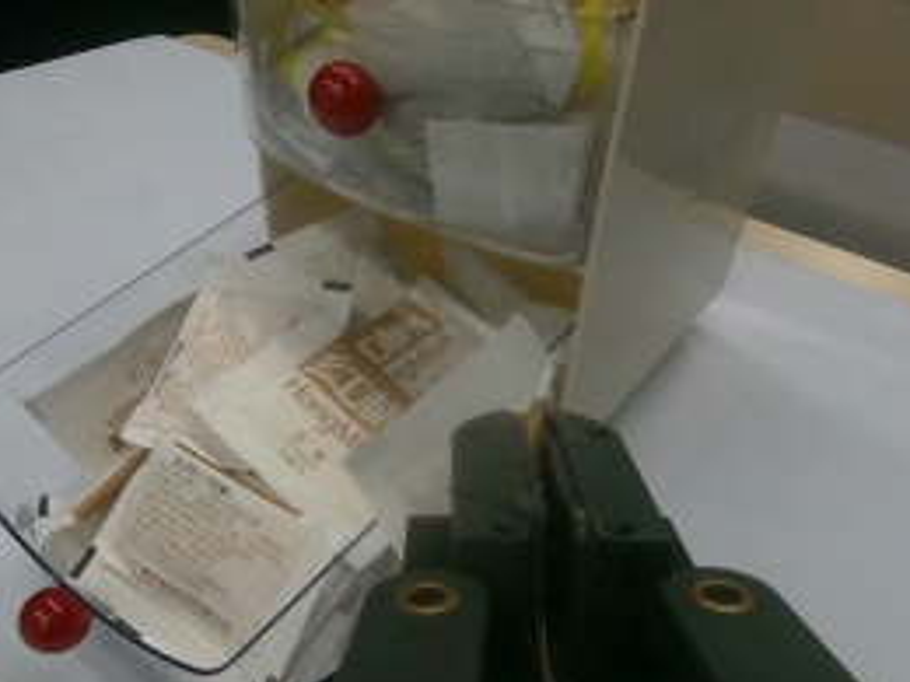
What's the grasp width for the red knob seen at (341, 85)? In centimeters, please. I'd put it at 1.7 cm.
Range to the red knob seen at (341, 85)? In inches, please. Somewhere near 7.0 in.
